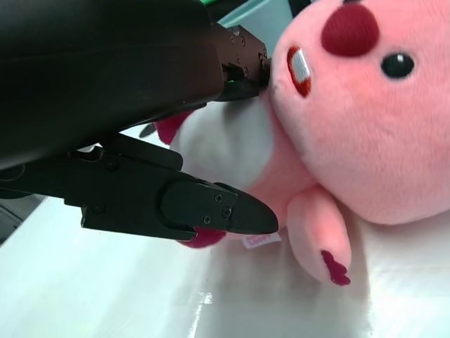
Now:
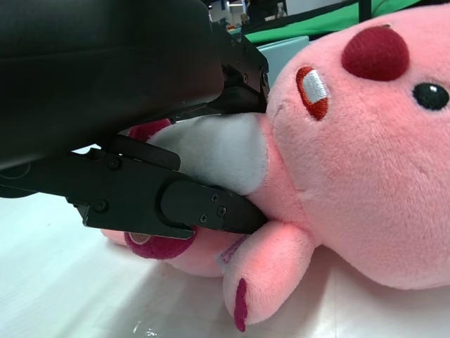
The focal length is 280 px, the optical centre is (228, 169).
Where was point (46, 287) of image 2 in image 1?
[119, 283]
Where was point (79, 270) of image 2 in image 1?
[141, 263]
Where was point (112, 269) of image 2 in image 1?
[168, 256]
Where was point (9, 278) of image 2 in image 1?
[87, 282]
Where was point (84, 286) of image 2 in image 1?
[150, 275]
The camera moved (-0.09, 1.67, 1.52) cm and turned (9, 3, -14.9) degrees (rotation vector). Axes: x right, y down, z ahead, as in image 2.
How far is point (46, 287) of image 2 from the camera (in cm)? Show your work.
Same point in image 1: (119, 283)
Lens distortion: small
Without the rotation = (119, 283) rotated by (-9, -3, 14.9) degrees = (58, 303)
Parallax in y = 303 - 287 = 16 px
Pixels from centre = 303 - 169 = 134 px
Depth = (focal length * move down - pixels from centre * move ahead) / parallax = (280 * 1.67 - 134 * 1.52) / 16 = (467.6 - 203.68) / 16 = 263.92 / 16 = 16.5 cm
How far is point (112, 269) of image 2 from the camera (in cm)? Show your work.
Same point in image 1: (168, 256)
Lens distortion: small
Without the rotation = (168, 256) rotated by (-9, -3, 14.9) degrees = (121, 286)
Parallax in y = 286 - 269 = 17 px
Pixels from centre = 286 - 169 = 117 px
Depth = (focal length * move down - pixels from centre * move ahead) / parallax = (280 * 1.67 - 117 * 1.52) / 17 = (467.6 - 177.84) / 17 = 289.76 / 17 = 17.0 cm
